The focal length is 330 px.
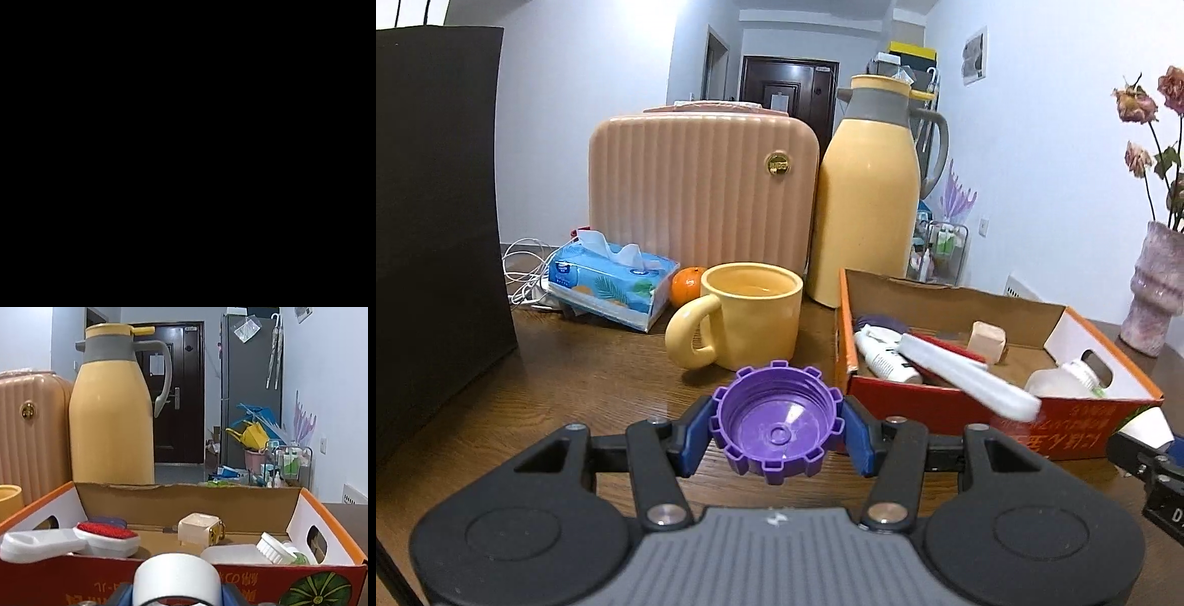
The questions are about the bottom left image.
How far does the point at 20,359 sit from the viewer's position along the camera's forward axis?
8.527ft

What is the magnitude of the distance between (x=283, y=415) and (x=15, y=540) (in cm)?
289.1

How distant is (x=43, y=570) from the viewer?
23.4 cm

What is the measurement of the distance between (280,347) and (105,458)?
2770 mm

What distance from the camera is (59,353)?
2.76 meters

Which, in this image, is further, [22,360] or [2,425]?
[22,360]

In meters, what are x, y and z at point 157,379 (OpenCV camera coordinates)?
(-0.385, -1.133, 4.756)

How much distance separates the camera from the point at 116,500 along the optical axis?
458 mm

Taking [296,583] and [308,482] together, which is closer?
[296,583]

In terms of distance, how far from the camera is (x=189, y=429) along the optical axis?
15.480 feet

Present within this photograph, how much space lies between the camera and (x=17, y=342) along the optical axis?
2575 millimetres

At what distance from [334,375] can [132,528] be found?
5.129 feet

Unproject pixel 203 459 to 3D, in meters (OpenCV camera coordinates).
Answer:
(0.275, 0.043, 4.736)

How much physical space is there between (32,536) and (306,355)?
7.520ft

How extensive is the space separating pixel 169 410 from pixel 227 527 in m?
4.35

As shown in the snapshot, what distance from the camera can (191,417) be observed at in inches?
184.80

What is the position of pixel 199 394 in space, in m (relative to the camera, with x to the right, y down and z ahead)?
(0.223, -0.894, 4.649)

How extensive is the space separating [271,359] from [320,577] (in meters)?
2.97

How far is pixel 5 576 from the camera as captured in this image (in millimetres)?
241

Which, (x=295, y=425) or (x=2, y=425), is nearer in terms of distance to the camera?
(x=2, y=425)

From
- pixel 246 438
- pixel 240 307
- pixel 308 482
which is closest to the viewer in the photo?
pixel 308 482

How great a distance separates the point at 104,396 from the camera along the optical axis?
48.9 centimetres

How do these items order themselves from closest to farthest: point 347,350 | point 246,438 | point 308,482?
1. point 347,350
2. point 308,482
3. point 246,438
